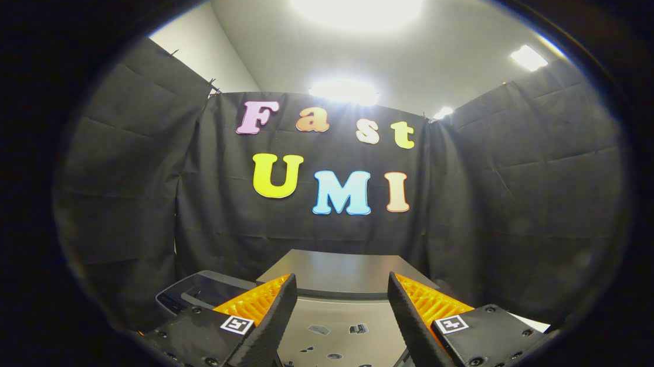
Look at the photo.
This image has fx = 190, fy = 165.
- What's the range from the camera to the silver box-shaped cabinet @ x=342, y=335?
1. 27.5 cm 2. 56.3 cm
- 1
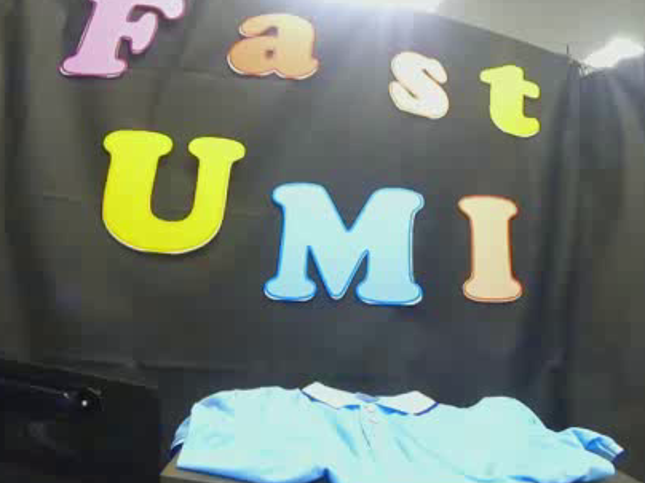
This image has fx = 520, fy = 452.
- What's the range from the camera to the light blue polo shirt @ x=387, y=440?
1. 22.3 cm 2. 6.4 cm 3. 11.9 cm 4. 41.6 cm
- 4
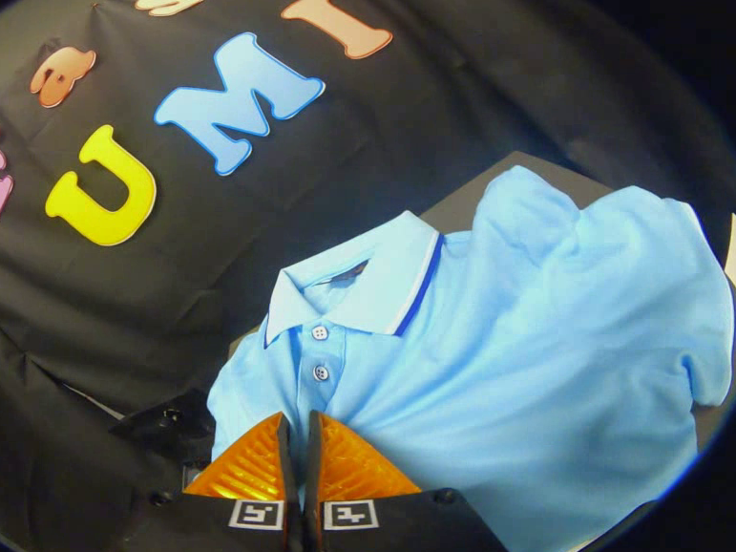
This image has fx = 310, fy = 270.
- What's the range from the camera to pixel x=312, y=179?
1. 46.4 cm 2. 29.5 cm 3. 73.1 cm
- 3
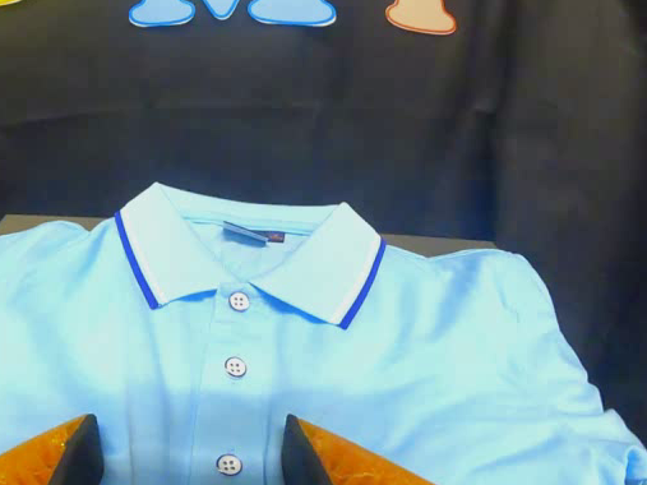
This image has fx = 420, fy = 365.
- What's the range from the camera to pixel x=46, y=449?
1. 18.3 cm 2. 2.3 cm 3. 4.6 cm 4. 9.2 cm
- 4
